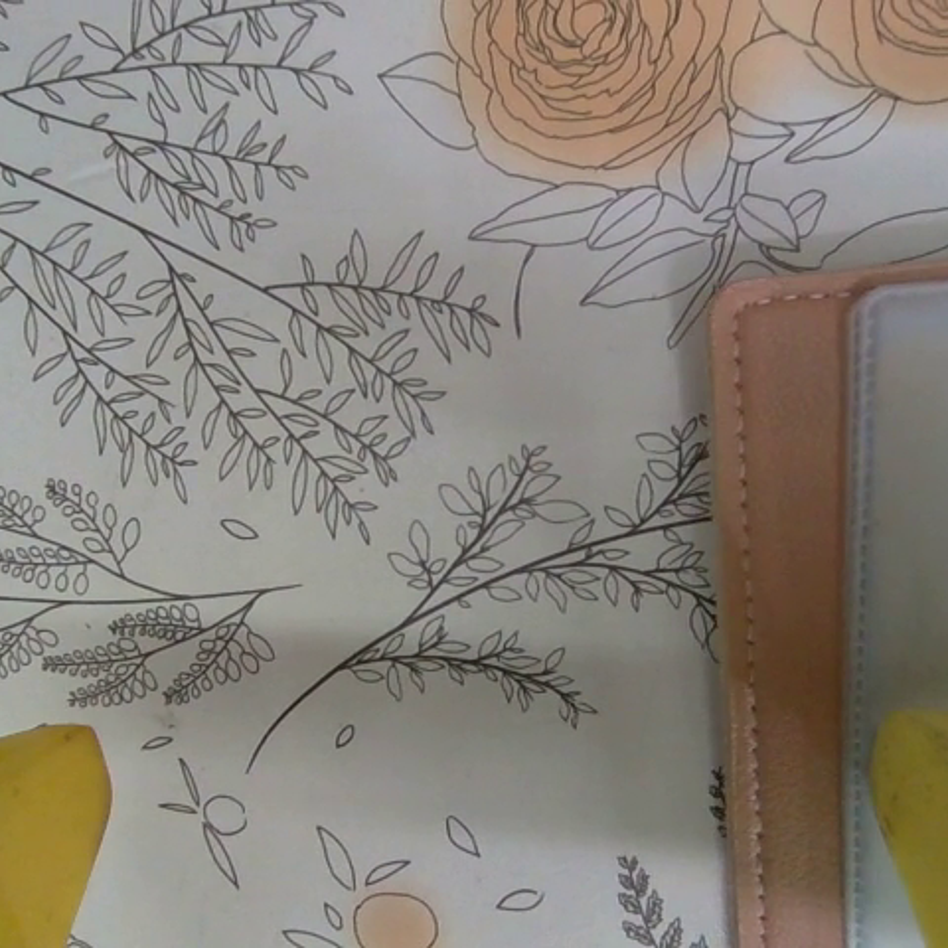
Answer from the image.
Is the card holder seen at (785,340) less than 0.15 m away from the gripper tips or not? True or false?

True

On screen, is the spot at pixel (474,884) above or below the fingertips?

Below

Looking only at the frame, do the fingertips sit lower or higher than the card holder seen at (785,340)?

Lower

